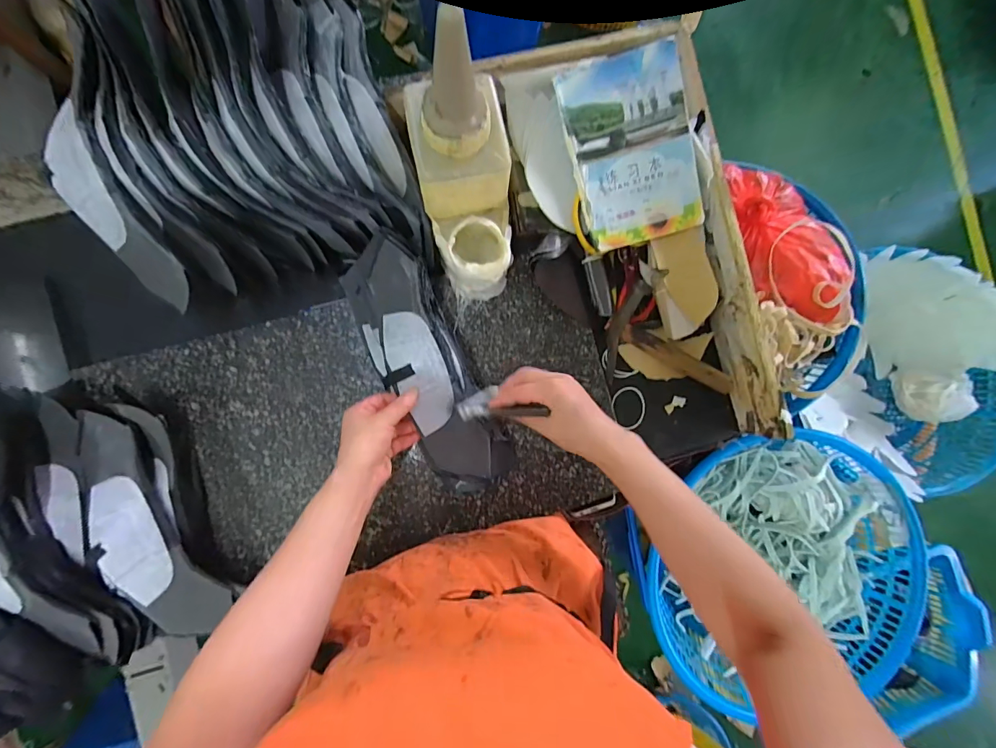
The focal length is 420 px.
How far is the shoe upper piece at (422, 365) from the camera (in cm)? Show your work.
Endpoints: (365, 248), (484, 487)
Actual size ≈ 32.5 cm
Size in the image = √((484 - 365)² + (487 - 248)²) = 267 px
Depth = focal length × actual size / size in the image = 420 × 32.5 / 267 = 51.1 cm
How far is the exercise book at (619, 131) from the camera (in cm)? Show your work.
Endpoints: (613, 55), (653, 239)
Actual size ≈ 22.9 cm
Size in the image = √((653 - 613)² + (239 - 55)²) = 188 px
Depth = focal length × actual size / size in the image = 420 × 22.9 / 188 = 51.2 cm
